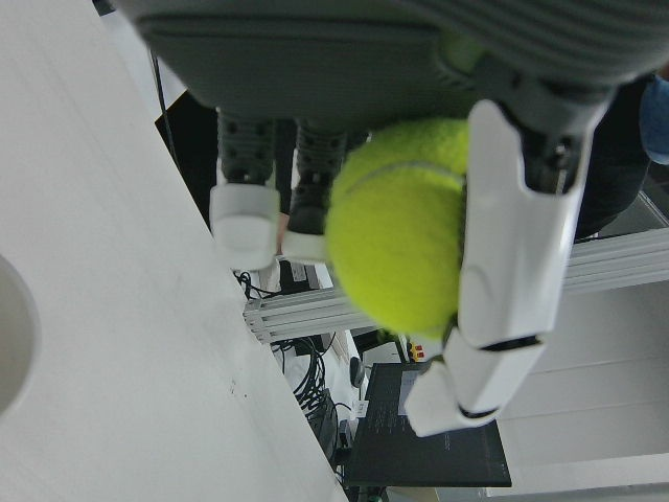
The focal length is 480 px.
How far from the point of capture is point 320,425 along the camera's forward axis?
41.53 inches

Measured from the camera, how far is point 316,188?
0.499 feet

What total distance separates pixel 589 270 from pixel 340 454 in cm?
71.1

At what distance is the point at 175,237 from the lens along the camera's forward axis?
56.7 cm

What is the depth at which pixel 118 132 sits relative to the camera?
49.9cm

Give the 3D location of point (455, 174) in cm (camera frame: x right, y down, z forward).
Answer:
(2.5, -1.6, 10.4)

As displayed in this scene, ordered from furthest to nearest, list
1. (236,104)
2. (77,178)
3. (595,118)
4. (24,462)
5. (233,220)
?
(77,178)
(24,462)
(233,220)
(236,104)
(595,118)

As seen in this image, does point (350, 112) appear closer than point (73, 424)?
Yes

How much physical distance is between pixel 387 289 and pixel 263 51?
5.9 centimetres

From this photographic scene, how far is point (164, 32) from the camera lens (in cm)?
7.8

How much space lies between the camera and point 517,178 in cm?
7.5

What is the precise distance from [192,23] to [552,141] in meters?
0.059

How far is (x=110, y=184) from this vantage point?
472mm

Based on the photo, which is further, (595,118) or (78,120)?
(78,120)

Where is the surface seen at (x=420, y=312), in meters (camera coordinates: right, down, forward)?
(0.020, 0.015, 0.113)

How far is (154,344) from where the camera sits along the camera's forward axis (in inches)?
19.41

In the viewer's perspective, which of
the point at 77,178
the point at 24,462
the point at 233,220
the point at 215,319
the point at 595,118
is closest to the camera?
the point at 595,118

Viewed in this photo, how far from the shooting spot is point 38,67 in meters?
0.411

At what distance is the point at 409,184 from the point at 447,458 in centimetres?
102.1

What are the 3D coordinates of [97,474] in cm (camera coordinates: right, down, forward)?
(-19.5, 18.4, 39.3)

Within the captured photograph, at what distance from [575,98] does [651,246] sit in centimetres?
65.9

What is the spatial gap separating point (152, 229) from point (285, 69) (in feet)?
1.567

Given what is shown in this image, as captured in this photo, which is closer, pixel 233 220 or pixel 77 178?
pixel 233 220
